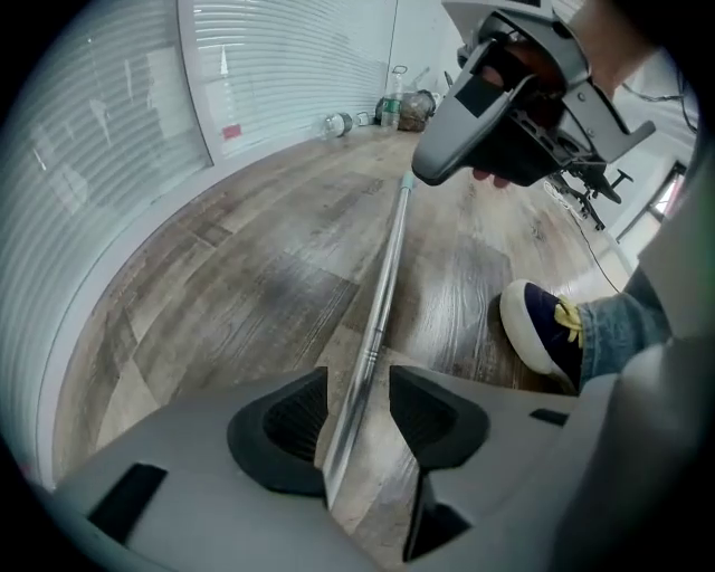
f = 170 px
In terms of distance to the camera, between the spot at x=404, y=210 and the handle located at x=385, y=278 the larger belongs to the spot at x=404, y=210.
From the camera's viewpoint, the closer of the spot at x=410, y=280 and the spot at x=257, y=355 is the spot at x=257, y=355.
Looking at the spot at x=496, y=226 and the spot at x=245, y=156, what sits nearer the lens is the spot at x=496, y=226.
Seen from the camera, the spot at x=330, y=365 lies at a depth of one hundred twenty-eight millimetres.
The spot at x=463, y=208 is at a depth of two hundred eighty-eight millimetres.
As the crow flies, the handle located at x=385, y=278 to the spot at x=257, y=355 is one hundred forty-two millimetres.
